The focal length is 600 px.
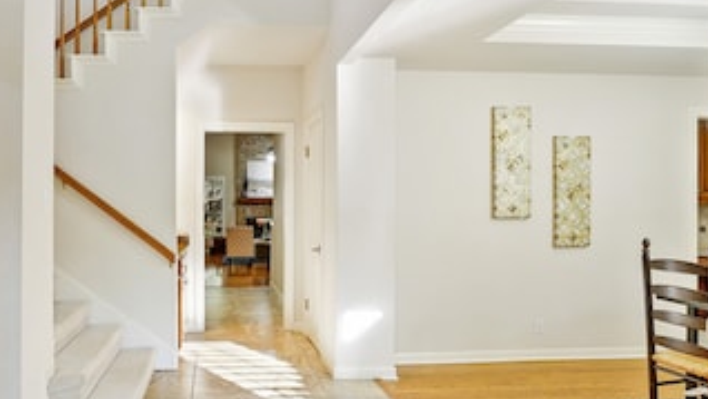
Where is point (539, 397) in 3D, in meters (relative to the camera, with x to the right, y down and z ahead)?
(1.15, 1.29, 4.11)

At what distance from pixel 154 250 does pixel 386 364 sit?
6.21 feet

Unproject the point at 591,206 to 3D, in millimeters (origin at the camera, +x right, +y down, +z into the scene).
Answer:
(1837, 66, 5259)

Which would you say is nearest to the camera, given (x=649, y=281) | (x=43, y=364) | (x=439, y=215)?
(x=43, y=364)

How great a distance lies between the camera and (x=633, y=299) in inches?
210

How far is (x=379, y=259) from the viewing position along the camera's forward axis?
172 inches

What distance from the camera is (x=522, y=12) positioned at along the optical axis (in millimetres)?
3575

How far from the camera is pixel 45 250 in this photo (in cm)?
272

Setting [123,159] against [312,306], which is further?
[312,306]

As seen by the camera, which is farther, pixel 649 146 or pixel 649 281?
pixel 649 146

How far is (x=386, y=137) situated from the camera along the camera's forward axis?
4.39m

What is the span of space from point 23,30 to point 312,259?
331 centimetres

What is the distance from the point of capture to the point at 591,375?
4723 millimetres

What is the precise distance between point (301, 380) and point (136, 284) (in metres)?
1.41

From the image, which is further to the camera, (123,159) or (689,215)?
(689,215)

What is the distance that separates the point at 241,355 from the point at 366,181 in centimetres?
177

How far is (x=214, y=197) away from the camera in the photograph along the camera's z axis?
10627 mm

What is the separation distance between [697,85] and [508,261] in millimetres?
2077

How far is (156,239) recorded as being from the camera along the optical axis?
14.2 feet

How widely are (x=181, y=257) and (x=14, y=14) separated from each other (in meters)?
2.92

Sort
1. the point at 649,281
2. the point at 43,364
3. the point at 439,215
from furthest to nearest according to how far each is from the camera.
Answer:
the point at 439,215, the point at 649,281, the point at 43,364

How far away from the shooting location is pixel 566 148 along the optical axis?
17.1 ft

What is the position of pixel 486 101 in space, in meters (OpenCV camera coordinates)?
(1.00, -0.77, 5.07)
